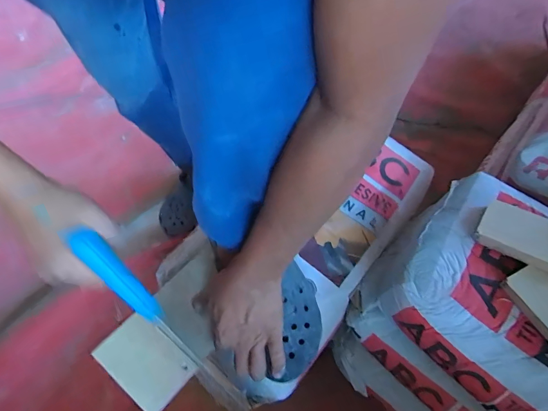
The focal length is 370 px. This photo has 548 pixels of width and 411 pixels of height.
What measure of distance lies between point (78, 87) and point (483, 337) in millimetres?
1395

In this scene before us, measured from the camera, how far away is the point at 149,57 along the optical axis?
616mm

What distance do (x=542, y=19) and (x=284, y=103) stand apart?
1738 millimetres

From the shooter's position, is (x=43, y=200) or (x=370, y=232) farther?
(x=370, y=232)

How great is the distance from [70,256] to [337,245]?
1.338ft

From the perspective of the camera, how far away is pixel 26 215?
34.9cm

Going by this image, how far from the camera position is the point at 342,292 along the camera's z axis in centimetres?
59.0

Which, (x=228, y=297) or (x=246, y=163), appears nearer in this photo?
(x=246, y=163)

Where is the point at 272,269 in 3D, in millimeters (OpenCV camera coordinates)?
(-1, 71, 405)

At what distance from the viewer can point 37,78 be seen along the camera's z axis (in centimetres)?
126.7

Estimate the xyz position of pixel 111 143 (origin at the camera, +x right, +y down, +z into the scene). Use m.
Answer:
(-0.574, -0.217, 1.308)

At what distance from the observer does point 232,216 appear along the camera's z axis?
1.293 ft

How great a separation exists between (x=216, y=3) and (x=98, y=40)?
45.1 centimetres

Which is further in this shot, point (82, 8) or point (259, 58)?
point (82, 8)

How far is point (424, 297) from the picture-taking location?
47.9 cm

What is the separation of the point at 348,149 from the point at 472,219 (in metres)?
0.36

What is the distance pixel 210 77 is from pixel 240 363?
364 millimetres

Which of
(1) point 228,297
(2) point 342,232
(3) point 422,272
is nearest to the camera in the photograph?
(1) point 228,297

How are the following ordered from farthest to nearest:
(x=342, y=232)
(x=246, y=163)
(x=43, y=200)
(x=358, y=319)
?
(x=342, y=232), (x=358, y=319), (x=43, y=200), (x=246, y=163)

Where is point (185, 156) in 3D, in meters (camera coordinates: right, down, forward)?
(-0.225, -0.123, 0.933)

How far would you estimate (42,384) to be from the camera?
81.9 centimetres

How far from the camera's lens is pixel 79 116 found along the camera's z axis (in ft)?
4.23

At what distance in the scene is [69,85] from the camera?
1.29 meters
